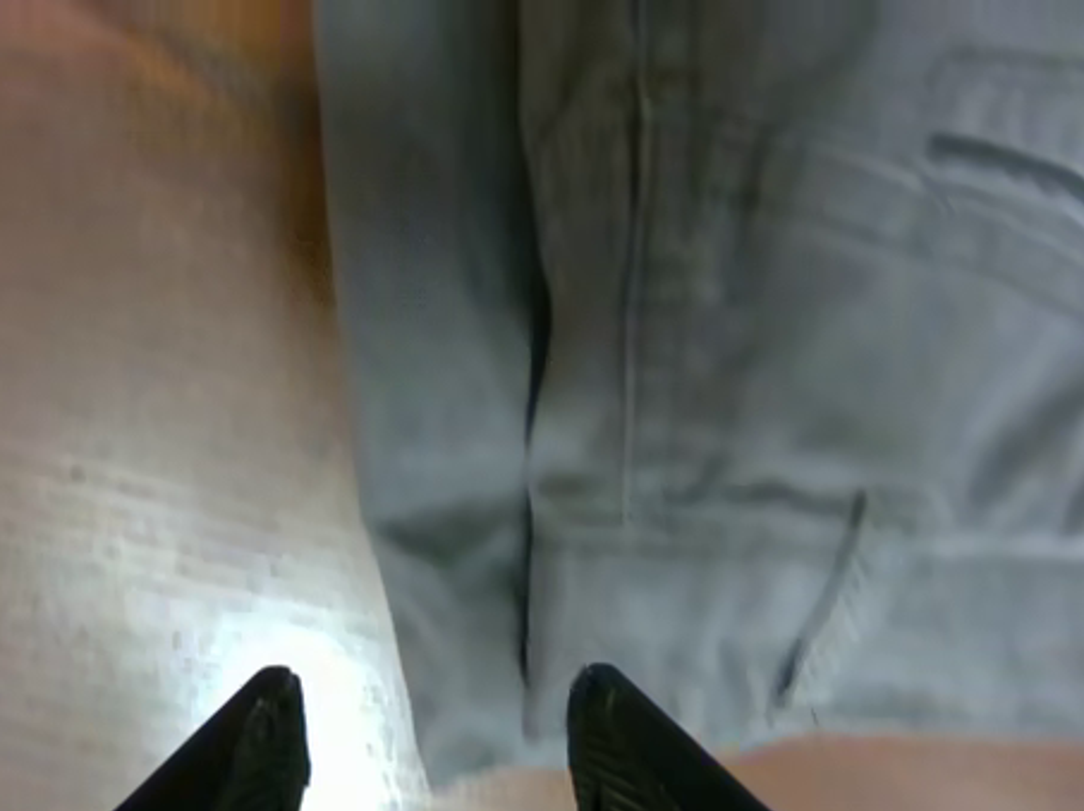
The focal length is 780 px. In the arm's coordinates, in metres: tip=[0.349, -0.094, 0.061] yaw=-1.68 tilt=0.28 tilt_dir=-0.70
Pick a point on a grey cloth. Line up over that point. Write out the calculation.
Grey cloth: pixel (845, 470)
Spot straight below the gripper: (385, 527)
Offset right in the image ≈ 0.102 m
Offset up in the image ≈ 0.009 m
Image right, in the arm's axes = (cos(yaw), sin(yaw)) = (cos(-1.68), sin(-1.68)) = (-0.109, -0.994)
Image up, in the arm's axes = (-sin(yaw), cos(yaw)) = (0.994, -0.109)
Move = offset right × image right + offset up × image up = 0.102 × (-0.109, -0.994) + 0.009 × (0.994, -0.109) = (-0.002, -0.102) m
New position = tip + move = (0.349, -0.094) + (-0.002, -0.102) = (0.347, -0.196) m
Length of the move = √((-0.002)² + (-0.102)²) = 0.102 m
Lined up before the move (within 0.02 m)? 0.102 ≥ 0.02, so no
